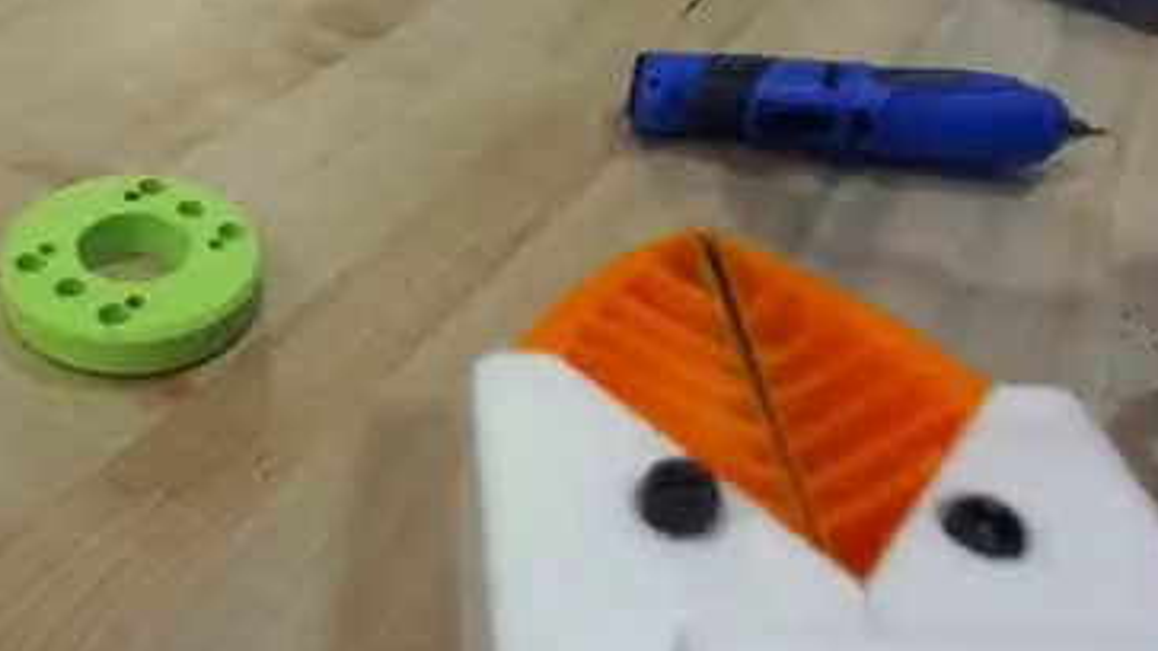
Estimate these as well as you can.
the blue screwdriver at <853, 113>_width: 4.4 centimeters
